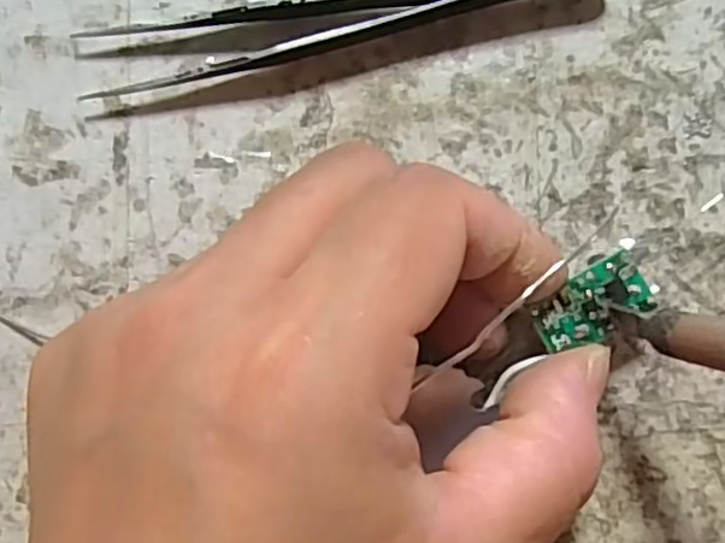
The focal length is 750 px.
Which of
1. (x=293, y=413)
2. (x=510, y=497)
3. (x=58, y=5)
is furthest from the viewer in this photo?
(x=58, y=5)

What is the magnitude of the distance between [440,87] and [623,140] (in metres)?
0.04

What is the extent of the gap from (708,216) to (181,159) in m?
0.12

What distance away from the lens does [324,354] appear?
0.338 feet

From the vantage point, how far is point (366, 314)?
0.11 m

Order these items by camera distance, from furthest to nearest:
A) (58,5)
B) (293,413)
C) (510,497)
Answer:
(58,5) > (510,497) > (293,413)

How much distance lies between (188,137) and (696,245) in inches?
4.47

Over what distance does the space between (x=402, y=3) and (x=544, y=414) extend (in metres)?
0.09

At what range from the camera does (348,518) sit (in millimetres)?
103

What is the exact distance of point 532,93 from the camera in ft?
0.54

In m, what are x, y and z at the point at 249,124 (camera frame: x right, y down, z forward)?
(-0.025, -0.033, 0.165)

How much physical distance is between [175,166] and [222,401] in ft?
0.26

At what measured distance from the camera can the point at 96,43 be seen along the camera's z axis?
165 millimetres

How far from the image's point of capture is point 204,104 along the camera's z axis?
165 mm

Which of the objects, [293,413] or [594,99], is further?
[594,99]

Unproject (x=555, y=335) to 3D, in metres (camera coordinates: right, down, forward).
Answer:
(0.038, 0.012, 0.152)

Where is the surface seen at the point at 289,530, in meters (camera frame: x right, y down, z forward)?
(-0.010, 0.033, 0.100)

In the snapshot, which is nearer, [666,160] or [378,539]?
[378,539]

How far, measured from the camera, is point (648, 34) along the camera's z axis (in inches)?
6.52

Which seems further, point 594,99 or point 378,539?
point 594,99

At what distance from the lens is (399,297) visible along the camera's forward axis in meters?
0.11

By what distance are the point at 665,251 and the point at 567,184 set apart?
0.03m

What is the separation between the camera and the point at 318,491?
101 millimetres
